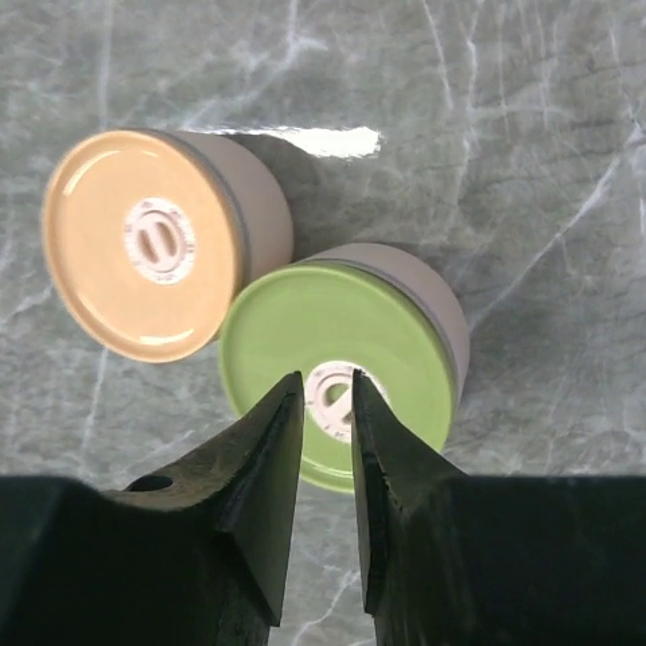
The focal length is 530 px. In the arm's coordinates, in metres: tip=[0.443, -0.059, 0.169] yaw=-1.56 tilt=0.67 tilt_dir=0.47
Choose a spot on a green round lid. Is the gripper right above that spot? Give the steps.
Green round lid: at (320, 319)
Going straight down, the gripper lands at: (397, 314)
Offset right in the image: about -0.035 m
Offset up in the image: about -0.007 m
Image right, in the arm's axes = (cos(yaw), sin(yaw)) = (cos(-1.56), sin(-1.56)) = (0.011, -1.000)
Image up, in the arm's axes = (-sin(yaw), cos(yaw)) = (1.000, 0.011)
Move = offset right * image right + offset up * image up = -0.035 * (0.011, -1.000) + (-0.007) * (1.000, 0.011) = (-0.007, 0.035) m
Target = tip + move = (0.443, -0.059) + (-0.007, 0.035) = (0.436, -0.024) m
Length of the move = sqrt((-0.007)^2 + 0.035^2) = 0.036 m
Lined up (within 0.02 m)? 0.036 >= 0.02, so no
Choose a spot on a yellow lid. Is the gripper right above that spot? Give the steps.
Yellow lid: at (140, 236)
Going straight down, the gripper lands at: (397, 314)
Offset right in the image: about -0.133 m
Offset up in the image: about 0.026 m
Image right, in the arm's axes = (cos(yaw), sin(yaw)) = (cos(-1.56), sin(-1.56)) = (0.011, -1.000)
Image up, in the arm's axes = (-sin(yaw), cos(yaw)) = (1.000, 0.011)
Move = offset right * image right + offset up * image up = -0.133 * (0.011, -1.000) + 0.026 * (1.000, 0.011) = (0.025, 0.133) m
Target = tip + move = (0.443, -0.059) + (0.025, 0.133) = (0.468, 0.074) m
Length of the move = sqrt(0.025^2 + 0.133^2) = 0.135 m
Lined up (within 0.02 m)? 0.135 >= 0.02, so no
